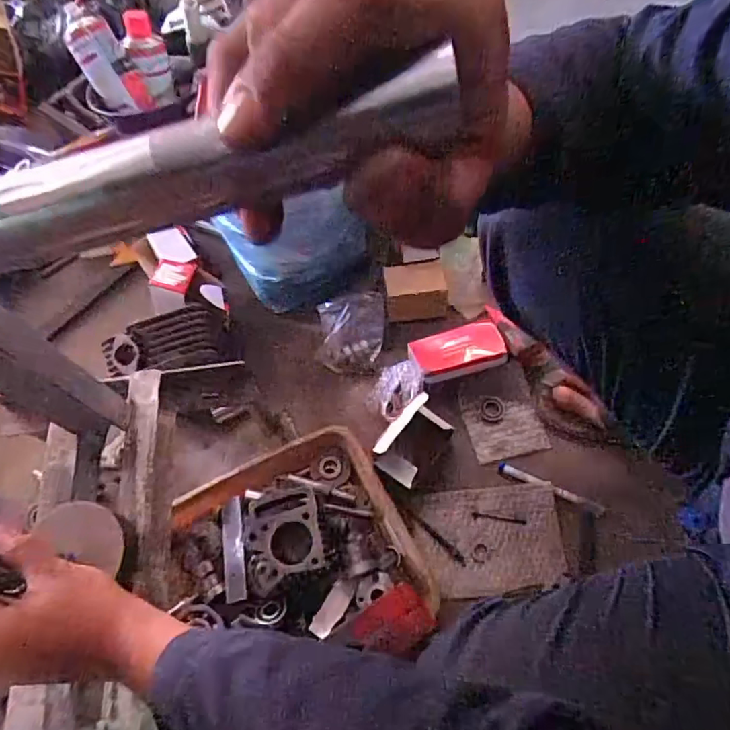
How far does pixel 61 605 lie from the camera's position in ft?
1.16

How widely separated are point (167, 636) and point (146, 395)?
28.9 centimetres

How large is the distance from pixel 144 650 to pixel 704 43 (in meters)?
0.50

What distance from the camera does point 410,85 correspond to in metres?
0.12

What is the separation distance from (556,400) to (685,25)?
524 mm

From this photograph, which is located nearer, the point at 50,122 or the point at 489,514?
the point at 489,514

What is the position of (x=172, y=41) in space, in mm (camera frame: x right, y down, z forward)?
(-314, -528, 861)

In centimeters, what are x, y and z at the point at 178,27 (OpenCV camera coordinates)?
(-30.5, -55.2, 86.3)

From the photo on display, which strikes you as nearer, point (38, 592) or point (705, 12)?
point (705, 12)

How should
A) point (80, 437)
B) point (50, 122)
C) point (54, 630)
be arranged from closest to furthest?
point (54, 630)
point (80, 437)
point (50, 122)

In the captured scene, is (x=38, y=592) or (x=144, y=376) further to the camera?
(x=144, y=376)

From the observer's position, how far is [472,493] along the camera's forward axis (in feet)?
2.36

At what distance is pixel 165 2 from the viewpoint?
3.923 feet

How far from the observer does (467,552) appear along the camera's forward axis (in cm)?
68.6

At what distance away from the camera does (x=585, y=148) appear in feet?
1.14

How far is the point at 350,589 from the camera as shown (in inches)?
25.54

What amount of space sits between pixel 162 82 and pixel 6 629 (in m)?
0.81

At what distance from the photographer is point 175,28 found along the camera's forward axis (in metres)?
0.87

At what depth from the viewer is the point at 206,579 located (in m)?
0.67

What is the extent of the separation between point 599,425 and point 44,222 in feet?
2.36

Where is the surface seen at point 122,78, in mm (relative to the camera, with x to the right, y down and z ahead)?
(-365, -431, 795)

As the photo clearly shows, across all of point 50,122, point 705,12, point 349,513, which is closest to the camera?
point 705,12

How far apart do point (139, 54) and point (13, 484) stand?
0.72m
